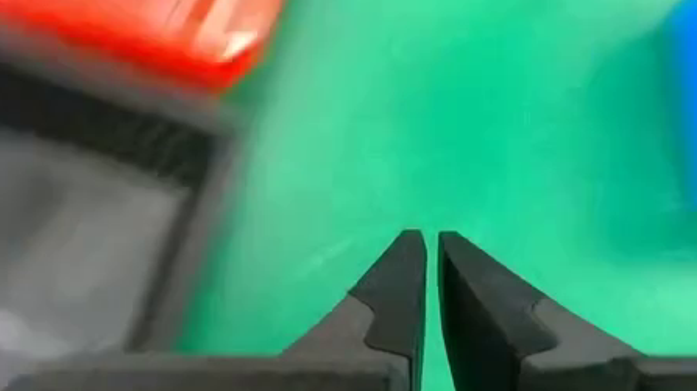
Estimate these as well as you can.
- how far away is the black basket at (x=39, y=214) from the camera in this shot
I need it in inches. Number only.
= 7
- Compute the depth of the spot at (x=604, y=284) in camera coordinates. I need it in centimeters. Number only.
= 22
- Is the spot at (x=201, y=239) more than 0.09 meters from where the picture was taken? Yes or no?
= Yes
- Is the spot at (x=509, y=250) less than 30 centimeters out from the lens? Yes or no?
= Yes
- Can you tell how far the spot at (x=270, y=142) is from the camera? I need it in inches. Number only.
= 8
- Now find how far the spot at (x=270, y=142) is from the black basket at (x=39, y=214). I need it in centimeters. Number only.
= 8
